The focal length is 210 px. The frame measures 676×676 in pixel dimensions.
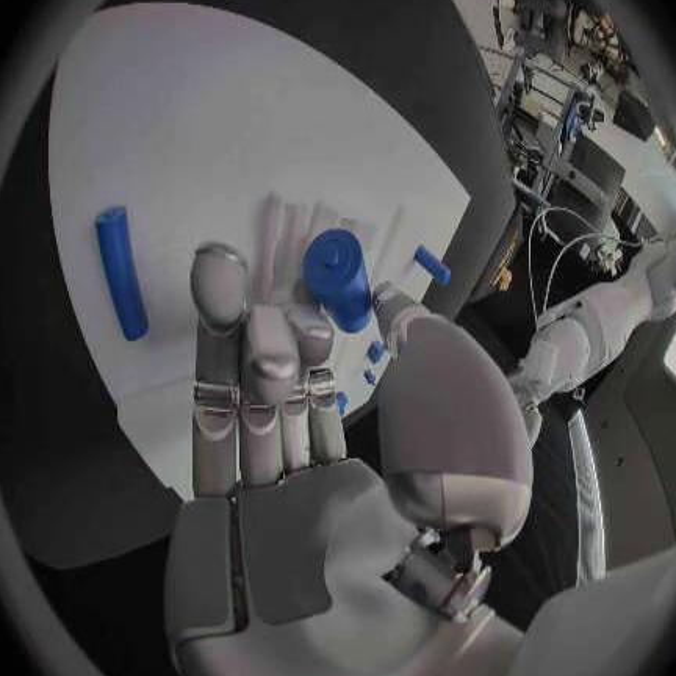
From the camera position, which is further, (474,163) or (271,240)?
(474,163)

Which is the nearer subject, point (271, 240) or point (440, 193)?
point (271, 240)

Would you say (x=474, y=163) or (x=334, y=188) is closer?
(x=334, y=188)

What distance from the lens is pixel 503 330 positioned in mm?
2346

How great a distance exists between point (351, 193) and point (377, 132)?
0.039 metres

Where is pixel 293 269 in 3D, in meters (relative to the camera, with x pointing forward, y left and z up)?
(0.138, 0.030, 0.037)

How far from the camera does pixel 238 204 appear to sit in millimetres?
94

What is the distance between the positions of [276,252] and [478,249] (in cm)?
45.7

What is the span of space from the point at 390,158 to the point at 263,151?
0.093m

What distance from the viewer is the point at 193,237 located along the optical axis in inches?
3.46

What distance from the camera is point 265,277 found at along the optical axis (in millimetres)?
130

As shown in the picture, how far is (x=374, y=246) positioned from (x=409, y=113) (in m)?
0.094

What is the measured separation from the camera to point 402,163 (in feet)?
0.460

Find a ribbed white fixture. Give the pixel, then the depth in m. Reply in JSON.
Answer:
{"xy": [312, 224], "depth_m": 0.128}

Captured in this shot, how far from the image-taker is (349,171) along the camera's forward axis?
4.74 inches

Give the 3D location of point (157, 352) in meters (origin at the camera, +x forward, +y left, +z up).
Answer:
(0.105, 0.113, -0.007)

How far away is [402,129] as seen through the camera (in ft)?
0.395

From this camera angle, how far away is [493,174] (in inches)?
9.88
